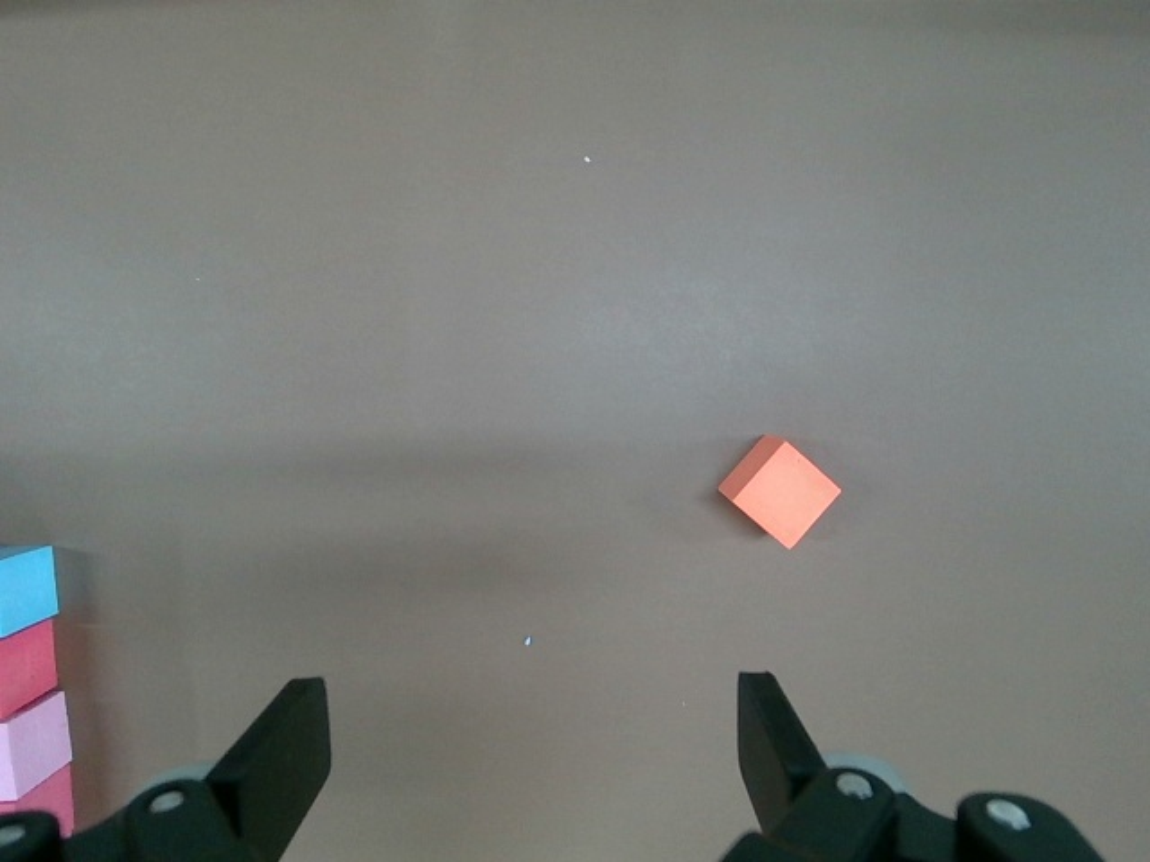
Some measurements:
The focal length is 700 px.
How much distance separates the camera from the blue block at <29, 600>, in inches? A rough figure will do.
22 in
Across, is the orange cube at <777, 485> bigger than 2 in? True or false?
True
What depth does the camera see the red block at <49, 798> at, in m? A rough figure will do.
0.59 m
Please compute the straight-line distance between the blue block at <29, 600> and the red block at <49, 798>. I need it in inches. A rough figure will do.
7 in
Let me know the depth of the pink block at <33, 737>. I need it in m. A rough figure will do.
0.57 m
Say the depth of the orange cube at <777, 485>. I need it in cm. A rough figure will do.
53 cm
